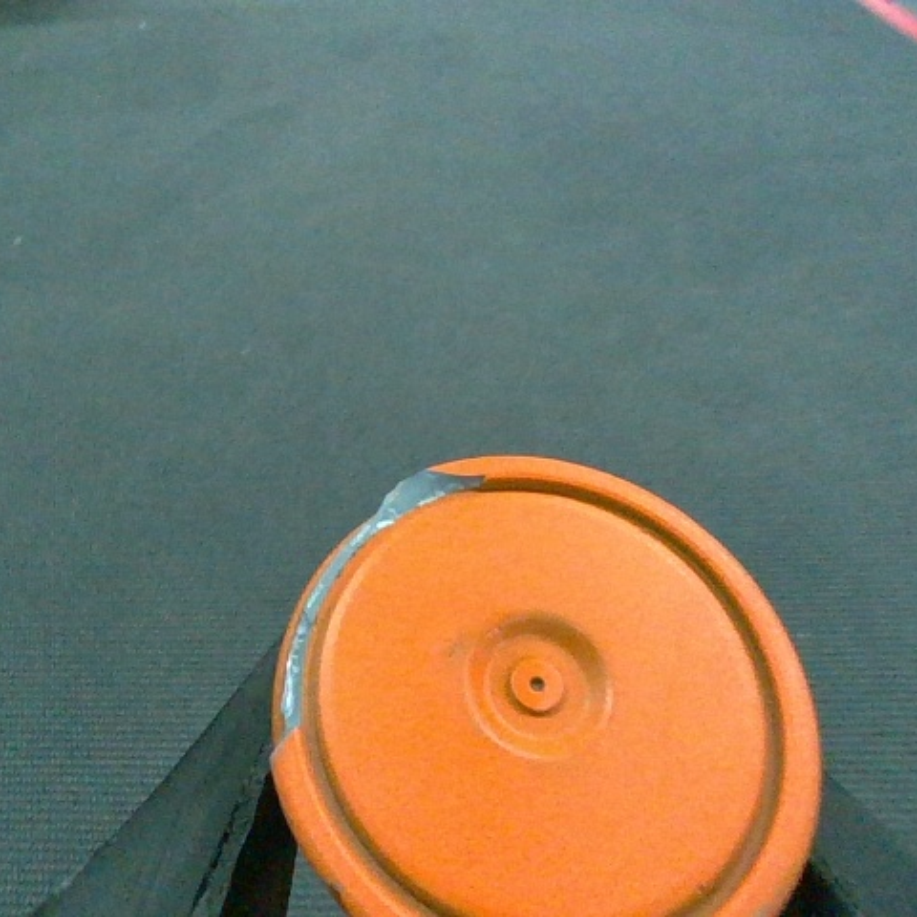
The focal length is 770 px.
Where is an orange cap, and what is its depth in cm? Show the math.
Location: (543, 707)
Edges: (276, 686), (807, 686)
Span in pixels = 807 − 276 = 531 px
Actual span ≈ 4.6 cm
Depth = focal length × actual span / span in pixels = 770 × 4.6 / 531 = 6.7 cm
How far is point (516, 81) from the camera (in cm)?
63.8
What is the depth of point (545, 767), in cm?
6.3
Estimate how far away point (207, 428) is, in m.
0.330
